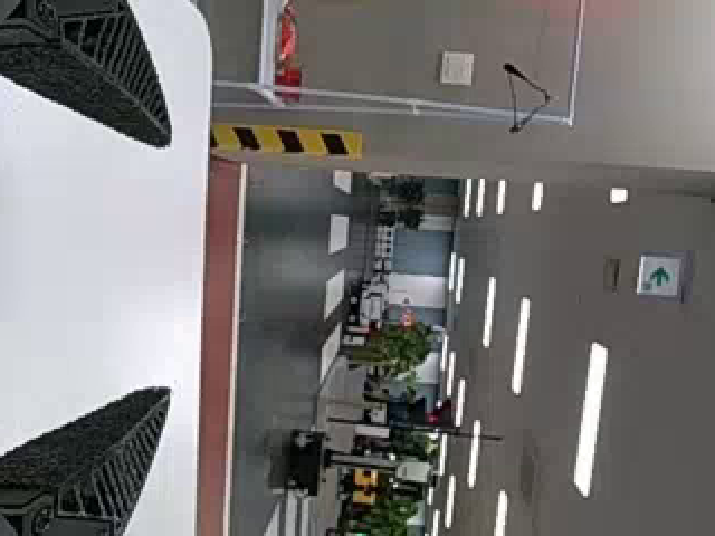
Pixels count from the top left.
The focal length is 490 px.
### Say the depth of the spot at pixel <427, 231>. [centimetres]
1118.3 cm

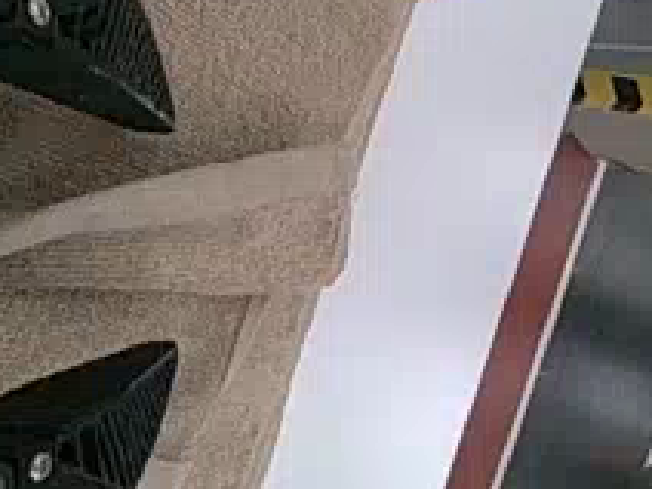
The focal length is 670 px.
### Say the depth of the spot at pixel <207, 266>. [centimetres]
24.7 cm

